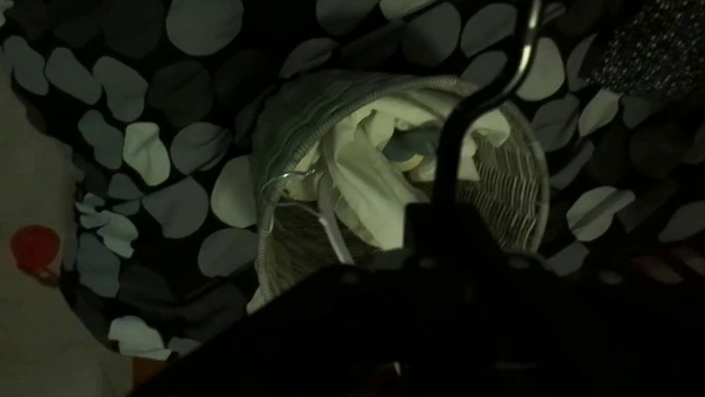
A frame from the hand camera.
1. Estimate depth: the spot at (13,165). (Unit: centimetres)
~138.4 centimetres.
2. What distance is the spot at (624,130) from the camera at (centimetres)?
~88.8 centimetres.
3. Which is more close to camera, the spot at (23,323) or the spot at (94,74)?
The spot at (94,74).
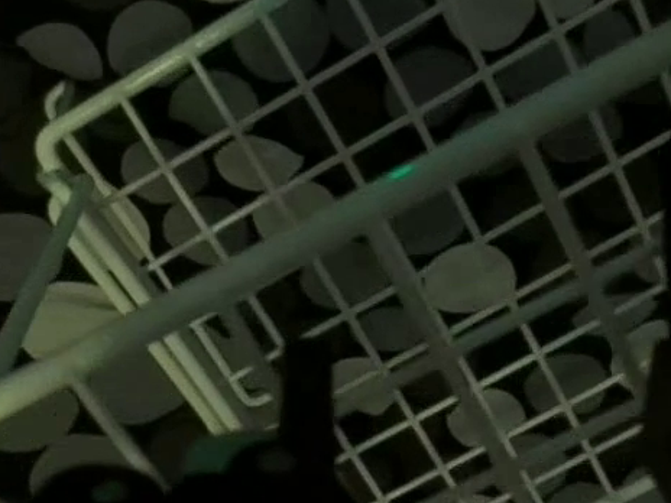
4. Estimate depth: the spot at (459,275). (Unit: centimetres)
~55.0 centimetres.
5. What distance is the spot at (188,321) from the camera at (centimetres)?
~17.2 centimetres.
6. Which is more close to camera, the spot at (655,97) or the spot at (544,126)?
The spot at (544,126).
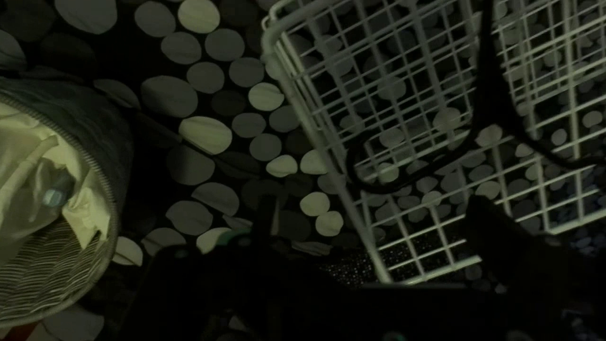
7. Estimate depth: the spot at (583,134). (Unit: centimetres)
~62.0 centimetres.
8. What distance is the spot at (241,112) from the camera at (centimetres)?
~57.5 centimetres.
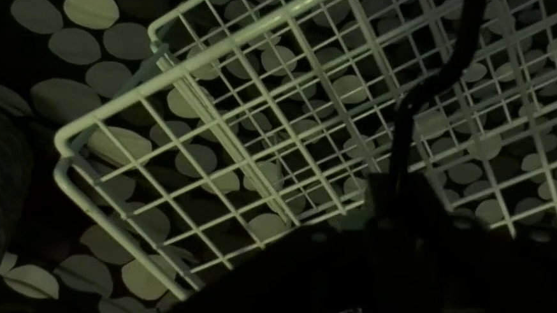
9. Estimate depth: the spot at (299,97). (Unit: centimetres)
~59.3 centimetres.
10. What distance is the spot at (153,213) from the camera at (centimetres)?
~70.1 centimetres.
